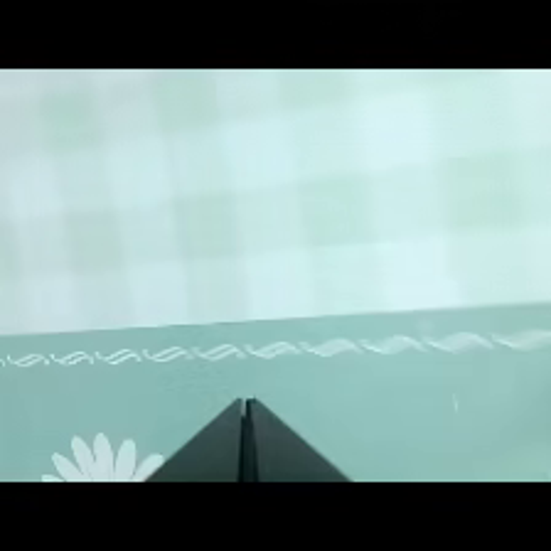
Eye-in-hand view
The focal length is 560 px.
<question>I need to know: is the surface at (151, 441) nearer the camera than the surface at (478, 429) is? (yes/no)</question>
<answer>no</answer>
<question>Say how far the surface at (175, 264) is from the surface at (229, 291). Use meters.</question>
<answer>0.041 metres</answer>
<question>Work out how far the surface at (175, 264) is from the camera's viewpoint. Use meters.</question>
<answer>0.367 metres</answer>
<question>How far is the surface at (404, 436) from me, looking through this camera? Use meters.</question>
<answer>0.336 metres</answer>
<question>From this vantage point, how far off is the surface at (229, 291)? Use meters.</question>
<answer>0.358 metres</answer>
<question>What's the depth of the surface at (348, 402) in this frame? Use meters.</question>
<answer>0.343 metres</answer>
<question>Along the viewing direction, how far away is the surface at (52, 131)? Use meters.</question>
<answer>0.384 metres</answer>
